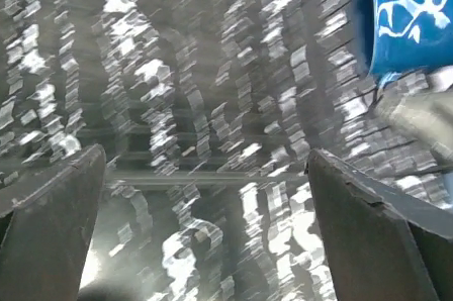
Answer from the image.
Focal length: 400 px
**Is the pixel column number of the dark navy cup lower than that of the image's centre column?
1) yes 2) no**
2

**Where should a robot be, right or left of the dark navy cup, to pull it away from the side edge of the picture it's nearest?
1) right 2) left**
2

